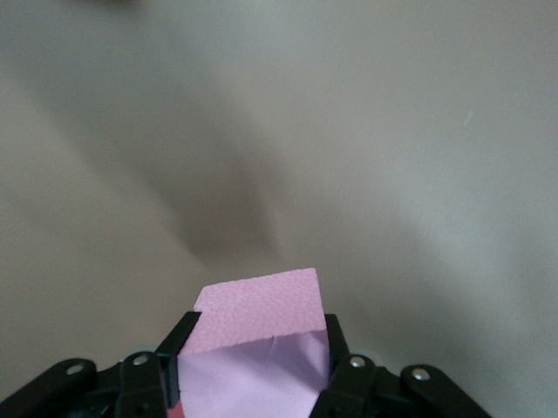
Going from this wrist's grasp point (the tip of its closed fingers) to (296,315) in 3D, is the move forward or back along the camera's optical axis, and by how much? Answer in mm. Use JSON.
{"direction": "back", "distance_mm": 32}

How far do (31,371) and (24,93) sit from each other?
0.882 ft

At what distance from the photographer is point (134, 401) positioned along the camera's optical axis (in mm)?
86

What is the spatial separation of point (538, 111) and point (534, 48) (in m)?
0.042

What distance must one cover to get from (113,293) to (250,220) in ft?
0.483

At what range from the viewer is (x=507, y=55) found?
229 mm

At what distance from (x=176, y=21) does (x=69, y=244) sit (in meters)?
0.207

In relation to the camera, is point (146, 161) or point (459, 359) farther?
point (459, 359)

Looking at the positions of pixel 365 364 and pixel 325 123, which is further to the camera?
pixel 325 123

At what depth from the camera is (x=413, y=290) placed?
11.10 inches

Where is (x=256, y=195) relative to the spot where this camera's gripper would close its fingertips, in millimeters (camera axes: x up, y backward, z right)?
(76, -106, -10)

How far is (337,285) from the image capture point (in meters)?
0.286

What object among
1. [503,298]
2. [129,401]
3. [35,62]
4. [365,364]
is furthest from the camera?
[503,298]

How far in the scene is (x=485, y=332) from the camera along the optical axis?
0.287 meters

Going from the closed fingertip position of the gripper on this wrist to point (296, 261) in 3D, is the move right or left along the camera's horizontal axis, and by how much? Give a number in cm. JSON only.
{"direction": "right", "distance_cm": 2.3}

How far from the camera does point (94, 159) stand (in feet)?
0.894

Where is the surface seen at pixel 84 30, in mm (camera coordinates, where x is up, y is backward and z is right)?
(135, -246, -145)

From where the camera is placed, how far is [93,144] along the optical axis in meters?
0.269

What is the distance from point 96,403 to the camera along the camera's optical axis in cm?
10.3

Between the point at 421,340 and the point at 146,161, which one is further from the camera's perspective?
the point at 421,340

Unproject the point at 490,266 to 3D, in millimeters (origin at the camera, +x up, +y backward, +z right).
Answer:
(-44, -271, 168)

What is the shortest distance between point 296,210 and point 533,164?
0.584ft

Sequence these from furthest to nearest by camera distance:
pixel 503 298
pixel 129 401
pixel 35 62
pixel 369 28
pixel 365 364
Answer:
pixel 503 298, pixel 35 62, pixel 369 28, pixel 365 364, pixel 129 401

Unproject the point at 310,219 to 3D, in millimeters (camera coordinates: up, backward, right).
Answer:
(-5, -272, 23)

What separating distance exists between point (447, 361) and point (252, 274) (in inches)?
7.50

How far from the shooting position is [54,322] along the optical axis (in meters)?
0.319

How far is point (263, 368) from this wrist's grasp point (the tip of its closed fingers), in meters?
0.042
